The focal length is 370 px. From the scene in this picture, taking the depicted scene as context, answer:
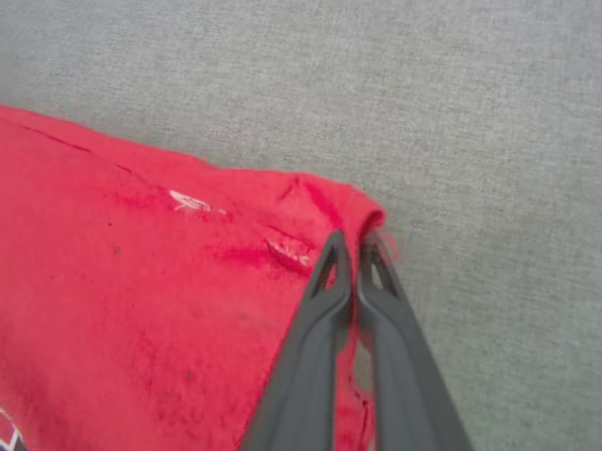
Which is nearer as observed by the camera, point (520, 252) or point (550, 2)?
point (520, 252)

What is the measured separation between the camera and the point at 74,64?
0.232 metres

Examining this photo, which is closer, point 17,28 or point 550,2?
point 550,2

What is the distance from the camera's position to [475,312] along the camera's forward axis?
141 mm

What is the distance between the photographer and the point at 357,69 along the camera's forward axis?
0.601 ft

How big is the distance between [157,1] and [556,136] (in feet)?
0.781

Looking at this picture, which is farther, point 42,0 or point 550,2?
point 42,0

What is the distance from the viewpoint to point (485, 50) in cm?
17.0

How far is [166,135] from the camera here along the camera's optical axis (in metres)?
0.200

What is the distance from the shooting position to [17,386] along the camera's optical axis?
0.595 feet

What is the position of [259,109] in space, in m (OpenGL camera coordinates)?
(-0.021, 0.059, -0.190)

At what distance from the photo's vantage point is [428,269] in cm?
14.9

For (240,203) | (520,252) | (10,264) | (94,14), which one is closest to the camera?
(520,252)

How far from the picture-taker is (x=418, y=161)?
0.162m

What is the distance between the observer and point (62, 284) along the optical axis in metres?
0.186

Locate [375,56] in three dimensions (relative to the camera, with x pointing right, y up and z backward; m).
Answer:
(0.038, 0.086, -0.183)

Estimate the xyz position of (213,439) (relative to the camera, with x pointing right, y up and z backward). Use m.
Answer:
(-0.034, -0.085, -0.151)

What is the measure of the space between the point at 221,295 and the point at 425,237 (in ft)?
0.296

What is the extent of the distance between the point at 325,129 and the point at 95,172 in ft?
0.379

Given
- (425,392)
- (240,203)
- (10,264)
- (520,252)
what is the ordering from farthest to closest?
(10,264)
(240,203)
(520,252)
(425,392)

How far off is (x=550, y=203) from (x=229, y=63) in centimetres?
17.4

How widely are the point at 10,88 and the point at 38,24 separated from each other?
1.95 inches

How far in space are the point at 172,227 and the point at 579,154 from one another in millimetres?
185
